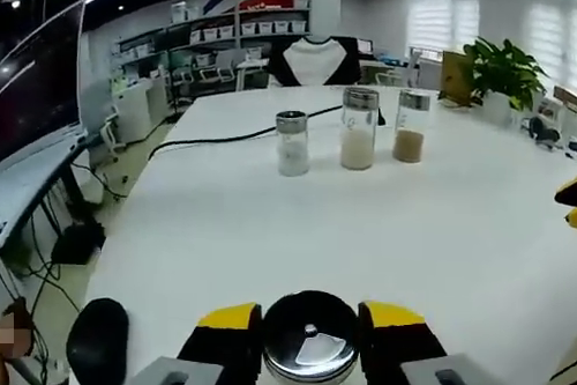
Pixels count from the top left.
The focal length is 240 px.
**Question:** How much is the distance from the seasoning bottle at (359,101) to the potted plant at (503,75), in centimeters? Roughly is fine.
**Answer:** ~81 cm

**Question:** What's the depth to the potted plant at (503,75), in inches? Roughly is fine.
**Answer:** 25 in, roughly.

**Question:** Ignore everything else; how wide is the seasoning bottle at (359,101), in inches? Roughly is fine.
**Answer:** Close to 2 in.

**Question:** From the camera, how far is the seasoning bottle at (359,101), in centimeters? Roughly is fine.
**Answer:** Approximately 32 cm.

